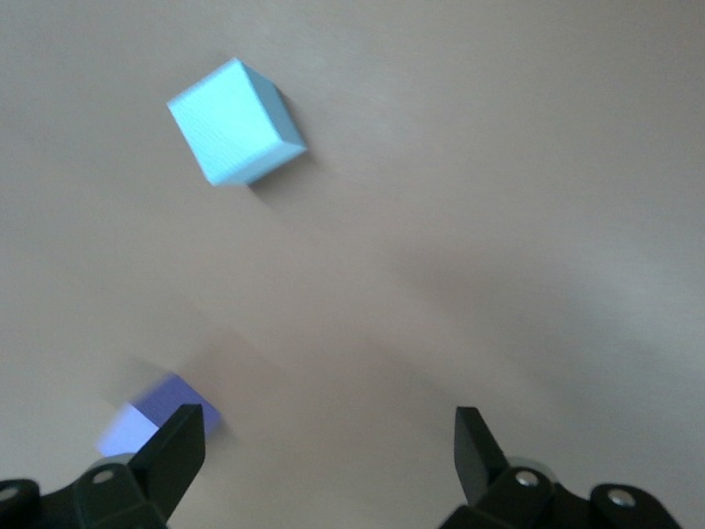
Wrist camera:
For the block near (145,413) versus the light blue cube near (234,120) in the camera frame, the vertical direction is down.
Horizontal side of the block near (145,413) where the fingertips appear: right
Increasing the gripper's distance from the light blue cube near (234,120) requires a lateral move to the right.
